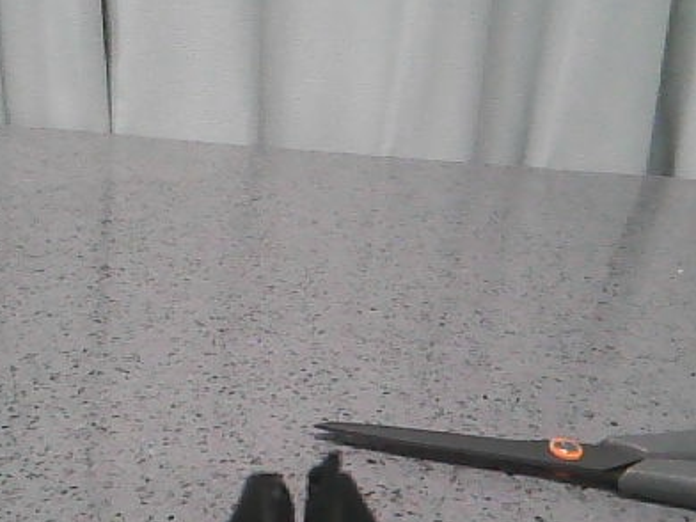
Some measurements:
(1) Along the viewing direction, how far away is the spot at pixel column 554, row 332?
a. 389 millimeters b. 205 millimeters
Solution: a
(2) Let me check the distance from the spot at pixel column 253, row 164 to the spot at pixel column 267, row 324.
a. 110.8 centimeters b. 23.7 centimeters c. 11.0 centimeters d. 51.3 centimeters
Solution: b
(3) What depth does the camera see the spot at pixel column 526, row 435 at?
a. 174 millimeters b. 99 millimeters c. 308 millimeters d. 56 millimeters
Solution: c
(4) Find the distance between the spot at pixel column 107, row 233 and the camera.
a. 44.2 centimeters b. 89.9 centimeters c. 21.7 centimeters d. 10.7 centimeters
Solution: a
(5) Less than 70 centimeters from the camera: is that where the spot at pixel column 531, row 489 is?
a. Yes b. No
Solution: a
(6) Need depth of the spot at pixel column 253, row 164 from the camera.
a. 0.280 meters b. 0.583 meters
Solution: b
